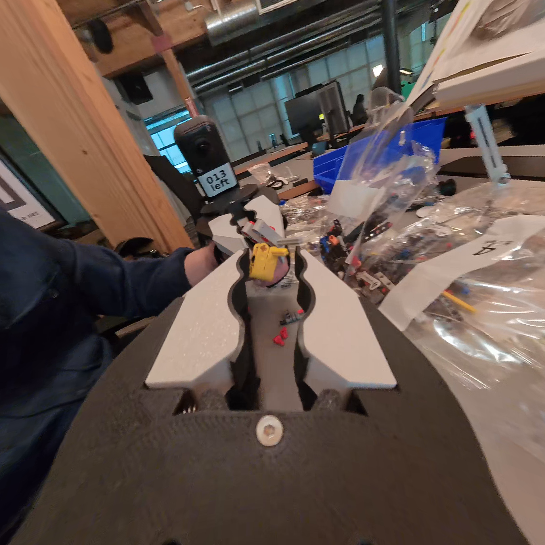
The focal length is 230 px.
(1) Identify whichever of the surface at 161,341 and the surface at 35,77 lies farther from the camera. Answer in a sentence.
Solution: Out of the surface at 161,341 and the surface at 35,77, the one further from the camera is the surface at 35,77.
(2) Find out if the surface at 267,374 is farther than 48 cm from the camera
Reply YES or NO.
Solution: NO.
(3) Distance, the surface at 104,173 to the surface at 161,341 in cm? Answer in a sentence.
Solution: The estimated distance from the surface at 161,341 to the surface at 104,173 is 75.1 cm.
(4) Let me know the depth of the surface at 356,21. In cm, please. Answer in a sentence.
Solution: From the viewpoint of this photo, the surface at 356,21 is 492.9 cm away.
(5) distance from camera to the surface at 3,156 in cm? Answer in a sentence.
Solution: Seen from the camera, the surface at 3,156 lies at a depth of 63.9 cm.
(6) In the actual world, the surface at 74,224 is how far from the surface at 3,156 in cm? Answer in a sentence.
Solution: The distance from the surface at 74,224 to the surface at 3,156 is 285.3 cm.
